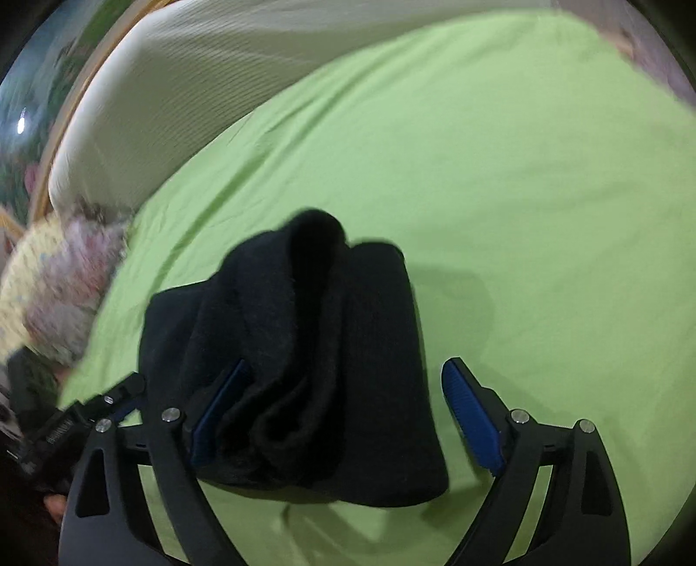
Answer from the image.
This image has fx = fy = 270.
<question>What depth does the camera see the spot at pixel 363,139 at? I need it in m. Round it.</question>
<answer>0.24 m.</answer>
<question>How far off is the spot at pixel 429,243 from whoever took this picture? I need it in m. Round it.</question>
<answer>0.16 m.</answer>
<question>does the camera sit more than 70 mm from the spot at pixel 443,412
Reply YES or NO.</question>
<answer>YES.</answer>
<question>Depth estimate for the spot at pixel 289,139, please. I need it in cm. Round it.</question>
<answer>31 cm.</answer>
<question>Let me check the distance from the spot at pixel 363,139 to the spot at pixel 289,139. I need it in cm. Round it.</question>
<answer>13 cm.</answer>
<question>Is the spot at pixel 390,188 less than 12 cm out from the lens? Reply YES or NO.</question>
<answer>NO.</answer>
